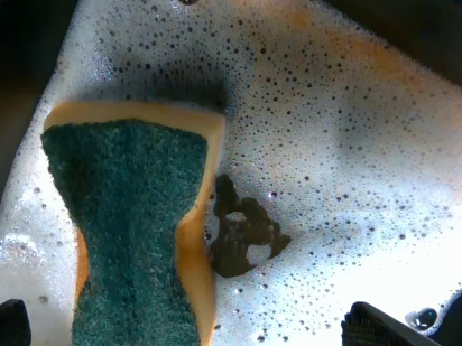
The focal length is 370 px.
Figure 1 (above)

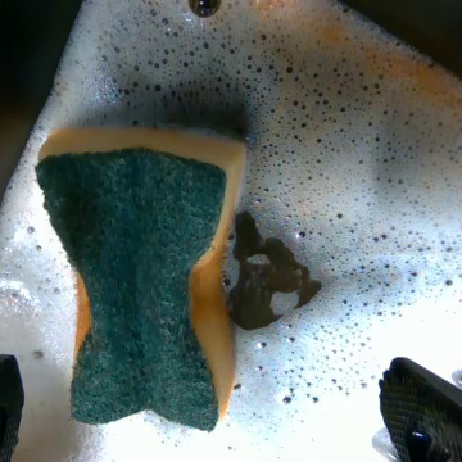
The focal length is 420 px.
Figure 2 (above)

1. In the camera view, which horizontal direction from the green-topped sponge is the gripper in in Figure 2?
Right.
